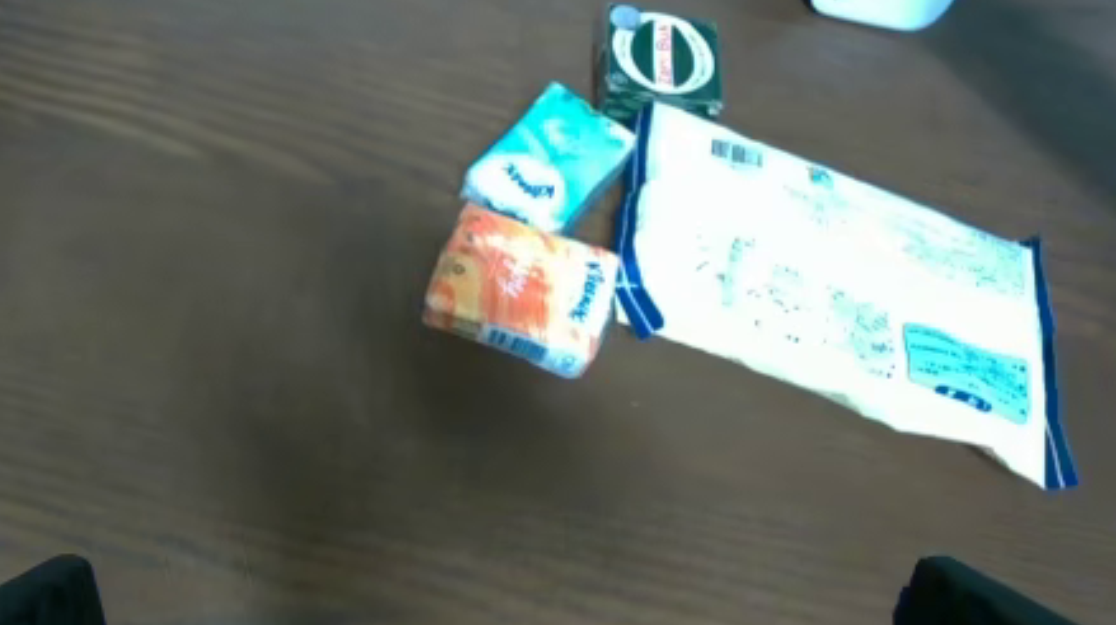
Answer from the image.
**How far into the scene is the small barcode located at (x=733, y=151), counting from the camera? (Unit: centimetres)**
Somewhere near 38.4 cm.

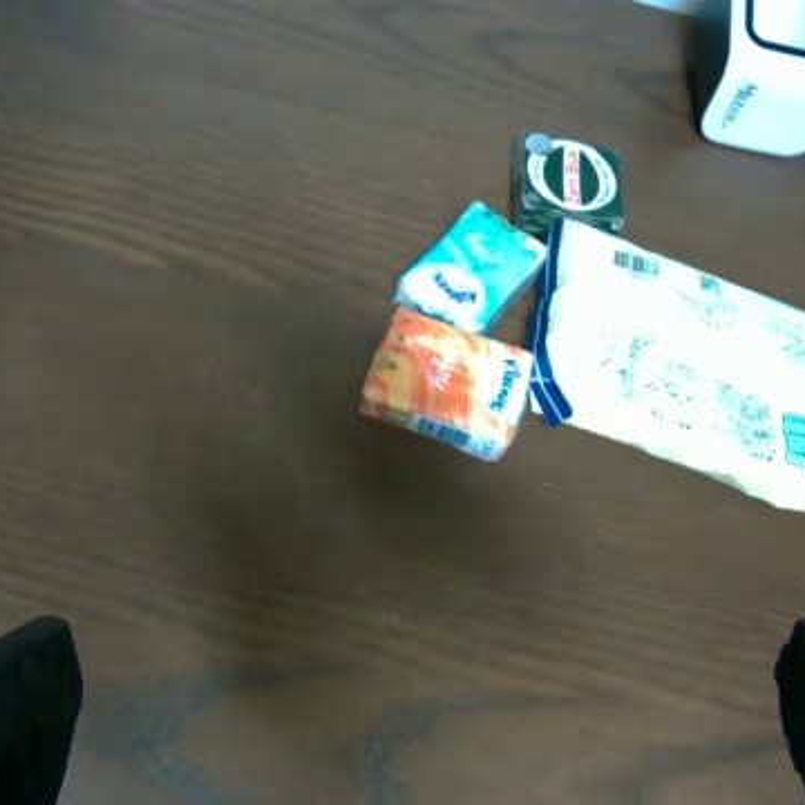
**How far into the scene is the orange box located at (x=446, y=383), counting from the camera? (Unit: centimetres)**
Somewhere near 34.5 cm.

